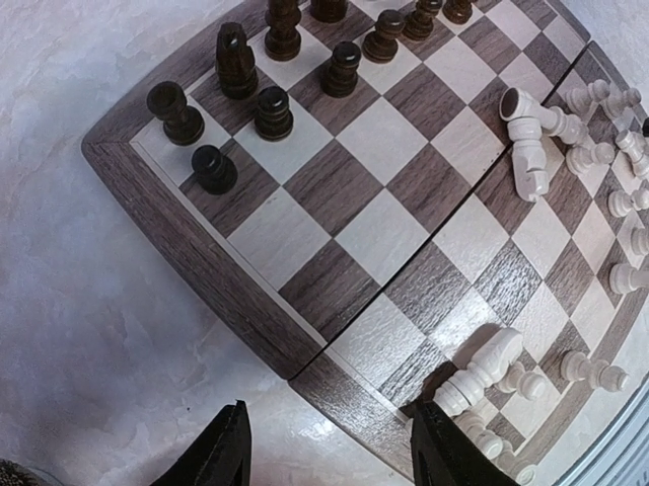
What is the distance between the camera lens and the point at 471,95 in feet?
0.508

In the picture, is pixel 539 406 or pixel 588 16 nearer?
pixel 539 406

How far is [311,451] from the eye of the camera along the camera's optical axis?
0.162m

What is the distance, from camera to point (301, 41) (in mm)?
148

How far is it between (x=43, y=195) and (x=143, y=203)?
0.266ft

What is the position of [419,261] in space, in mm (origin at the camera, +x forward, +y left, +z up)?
(146, -39, -8)

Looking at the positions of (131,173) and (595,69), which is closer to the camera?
(131,173)

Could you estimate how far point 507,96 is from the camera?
0.148 meters

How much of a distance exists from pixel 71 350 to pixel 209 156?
0.435 ft

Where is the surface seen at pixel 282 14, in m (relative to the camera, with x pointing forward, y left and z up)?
(0.116, 0.016, 0.087)

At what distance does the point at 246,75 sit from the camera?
0.420 ft

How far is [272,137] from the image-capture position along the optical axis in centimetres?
13.9

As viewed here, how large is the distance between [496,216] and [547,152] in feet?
0.169

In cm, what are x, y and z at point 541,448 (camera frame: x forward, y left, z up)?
(15.0, -11.9, -11.3)

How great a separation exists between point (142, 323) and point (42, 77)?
165 millimetres

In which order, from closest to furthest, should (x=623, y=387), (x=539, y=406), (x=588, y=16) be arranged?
(x=623, y=387) < (x=539, y=406) < (x=588, y=16)

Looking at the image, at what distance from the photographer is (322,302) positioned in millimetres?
141

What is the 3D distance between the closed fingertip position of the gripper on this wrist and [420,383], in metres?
0.065

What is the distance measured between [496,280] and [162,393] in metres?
0.169

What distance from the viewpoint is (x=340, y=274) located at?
0.142m

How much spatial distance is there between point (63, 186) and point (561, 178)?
0.264m

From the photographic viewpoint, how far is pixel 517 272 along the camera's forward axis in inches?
6.00

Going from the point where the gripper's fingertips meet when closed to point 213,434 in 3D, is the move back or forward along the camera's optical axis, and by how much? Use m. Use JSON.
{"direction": "back", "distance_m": 0.019}

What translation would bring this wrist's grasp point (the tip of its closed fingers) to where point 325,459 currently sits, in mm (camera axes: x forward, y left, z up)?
(68, 2, -61)

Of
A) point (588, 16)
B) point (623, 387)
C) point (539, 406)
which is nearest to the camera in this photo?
point (623, 387)

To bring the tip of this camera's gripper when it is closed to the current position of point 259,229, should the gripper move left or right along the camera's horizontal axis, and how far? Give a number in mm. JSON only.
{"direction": "left", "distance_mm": 28}

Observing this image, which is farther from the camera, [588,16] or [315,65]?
[588,16]
